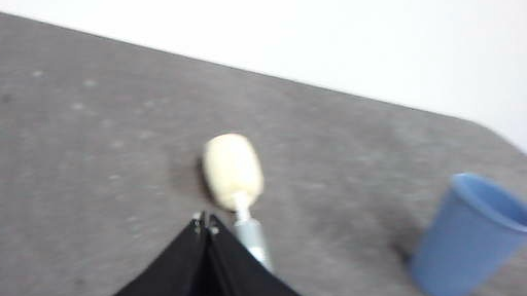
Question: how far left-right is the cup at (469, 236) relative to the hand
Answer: Should be 23.5 cm right.

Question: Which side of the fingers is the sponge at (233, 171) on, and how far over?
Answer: Maybe 2.6 cm right.

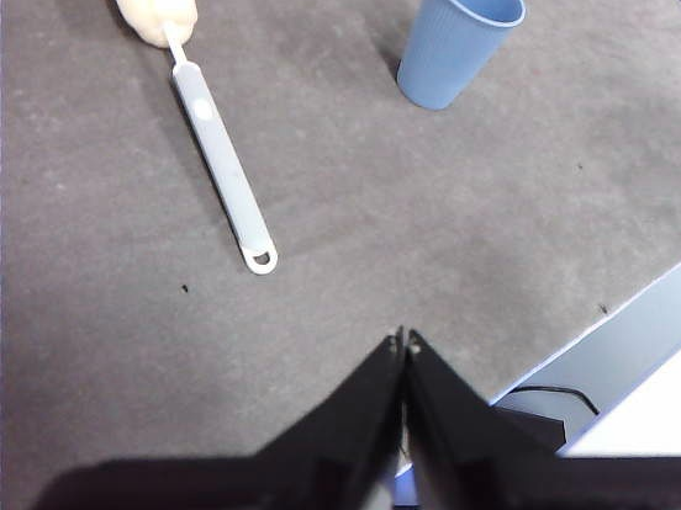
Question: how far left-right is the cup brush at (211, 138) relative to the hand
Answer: Should be 12.8 cm left.

